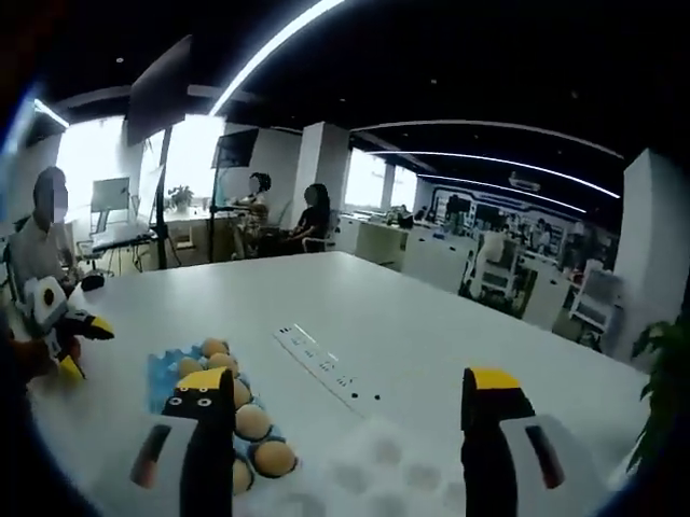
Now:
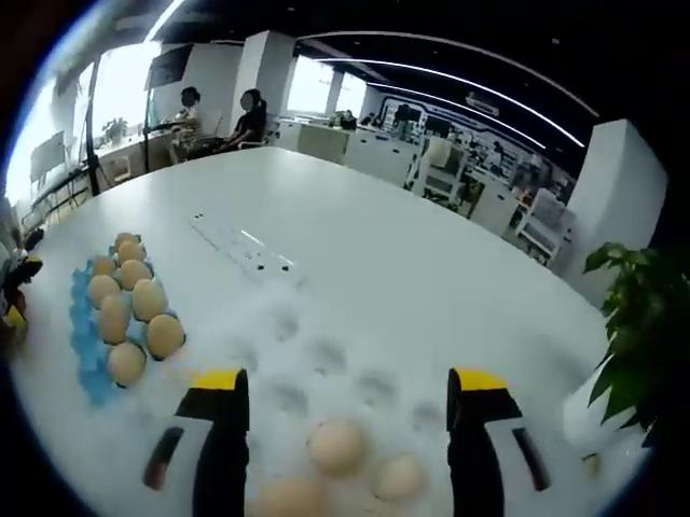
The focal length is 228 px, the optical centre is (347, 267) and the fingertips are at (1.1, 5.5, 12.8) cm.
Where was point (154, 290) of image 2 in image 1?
[259, 414]
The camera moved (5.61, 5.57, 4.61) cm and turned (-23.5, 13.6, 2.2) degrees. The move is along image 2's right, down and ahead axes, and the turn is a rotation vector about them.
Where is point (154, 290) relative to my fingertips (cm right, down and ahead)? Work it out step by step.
Same point in image 1: (259, 414)
Lens distortion: too large to triangulate
Depth ≈ 15.8 cm
Right of the camera ≈ -18.4 cm
Down from the camera ≈ 2.1 cm
Offset = (right, down, depth) − fingertips = (-18.4, 2.1, 15.8) − (1.1, 5.5, 12.8) = (-19.5, -3.4, 3.0) cm
Between the fingers? no
